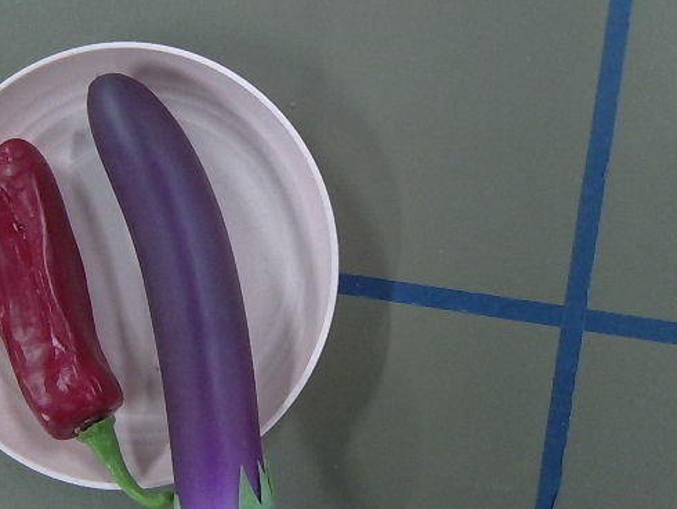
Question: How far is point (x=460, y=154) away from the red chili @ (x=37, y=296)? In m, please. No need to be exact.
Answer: 0.20 m.

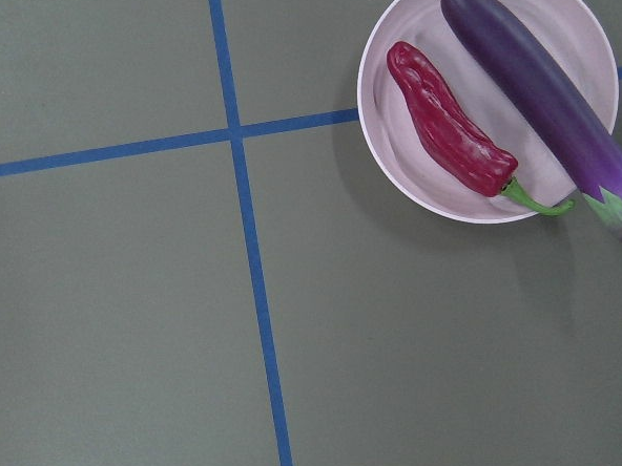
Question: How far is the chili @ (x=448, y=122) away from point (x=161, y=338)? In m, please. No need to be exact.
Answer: 0.29 m.

